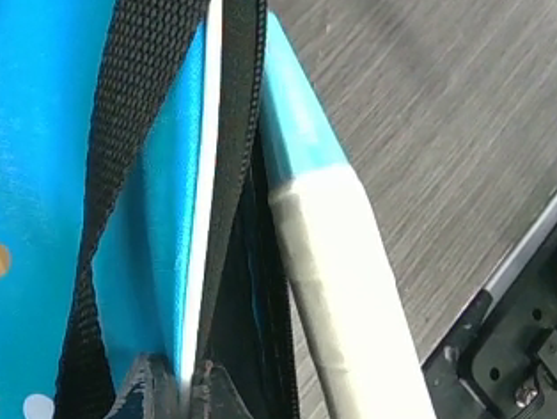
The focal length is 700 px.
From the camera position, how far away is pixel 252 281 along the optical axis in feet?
0.59

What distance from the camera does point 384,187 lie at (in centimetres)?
33.4

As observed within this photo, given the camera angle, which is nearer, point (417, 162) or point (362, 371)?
point (362, 371)

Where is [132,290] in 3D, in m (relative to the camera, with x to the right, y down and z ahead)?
(-0.031, 0.017, 0.145)

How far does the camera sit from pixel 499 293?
0.36 metres

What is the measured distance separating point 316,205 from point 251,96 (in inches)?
1.66

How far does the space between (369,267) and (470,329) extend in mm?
187

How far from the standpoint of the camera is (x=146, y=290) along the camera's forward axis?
0.14 m

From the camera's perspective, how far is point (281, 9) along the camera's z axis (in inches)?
12.65

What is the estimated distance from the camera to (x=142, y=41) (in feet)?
0.44

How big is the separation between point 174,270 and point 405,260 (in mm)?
216

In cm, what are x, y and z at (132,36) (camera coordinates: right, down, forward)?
(-2.8, -3.3, 13.5)

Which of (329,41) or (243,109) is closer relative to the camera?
(243,109)

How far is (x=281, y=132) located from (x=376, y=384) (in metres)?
0.07

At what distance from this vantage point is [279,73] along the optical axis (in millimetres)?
188

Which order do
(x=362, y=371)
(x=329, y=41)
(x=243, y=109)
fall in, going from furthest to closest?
(x=329, y=41) → (x=362, y=371) → (x=243, y=109)

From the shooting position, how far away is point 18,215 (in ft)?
0.60

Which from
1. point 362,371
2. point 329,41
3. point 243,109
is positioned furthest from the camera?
point 329,41

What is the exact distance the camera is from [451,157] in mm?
356

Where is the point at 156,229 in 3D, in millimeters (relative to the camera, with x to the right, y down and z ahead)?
(-24, 4, 137)

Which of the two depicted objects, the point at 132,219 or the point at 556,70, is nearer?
the point at 132,219

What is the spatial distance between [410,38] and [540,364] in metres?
0.17
